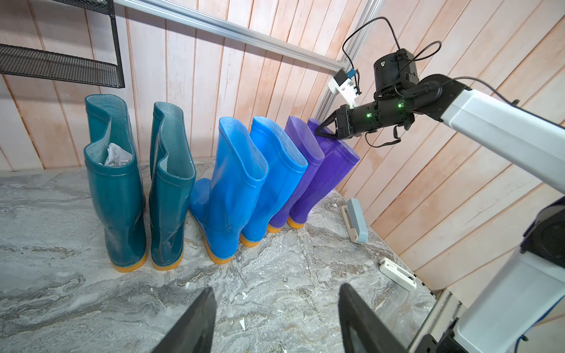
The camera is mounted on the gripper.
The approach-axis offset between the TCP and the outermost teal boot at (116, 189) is 0.145 m.
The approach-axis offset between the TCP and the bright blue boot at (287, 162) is 0.263 m.
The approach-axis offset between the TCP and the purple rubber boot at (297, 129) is 0.379 m.
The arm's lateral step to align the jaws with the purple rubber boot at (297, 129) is 0.044 m to the right.
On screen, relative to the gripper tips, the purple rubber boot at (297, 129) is higher.
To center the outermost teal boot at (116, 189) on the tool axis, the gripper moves 0.193 m to the left and 0.028 m down.
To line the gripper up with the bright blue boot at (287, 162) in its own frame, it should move 0.017 m to the right and 0.044 m down.
